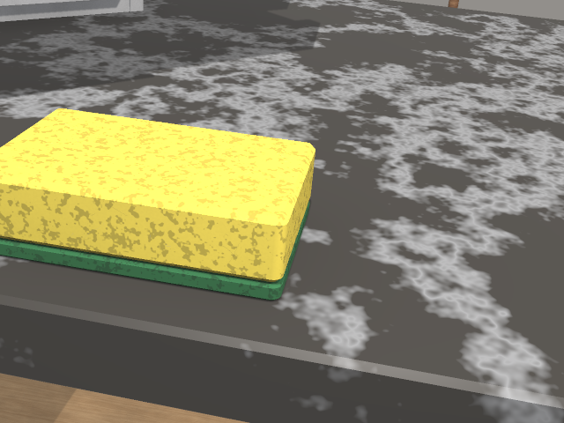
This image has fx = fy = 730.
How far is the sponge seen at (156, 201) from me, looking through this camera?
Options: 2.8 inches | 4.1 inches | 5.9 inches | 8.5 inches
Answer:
8.5 inches
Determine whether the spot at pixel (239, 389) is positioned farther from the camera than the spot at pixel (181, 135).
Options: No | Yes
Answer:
No
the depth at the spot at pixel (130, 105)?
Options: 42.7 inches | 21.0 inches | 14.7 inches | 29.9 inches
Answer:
14.7 inches
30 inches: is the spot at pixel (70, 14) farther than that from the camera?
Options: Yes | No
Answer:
No
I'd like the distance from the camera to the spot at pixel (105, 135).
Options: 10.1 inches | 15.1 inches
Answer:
10.1 inches
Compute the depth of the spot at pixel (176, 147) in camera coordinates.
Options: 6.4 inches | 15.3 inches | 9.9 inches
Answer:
9.9 inches
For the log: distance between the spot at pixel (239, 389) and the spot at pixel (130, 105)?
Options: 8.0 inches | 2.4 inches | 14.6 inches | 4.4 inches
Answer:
8.0 inches
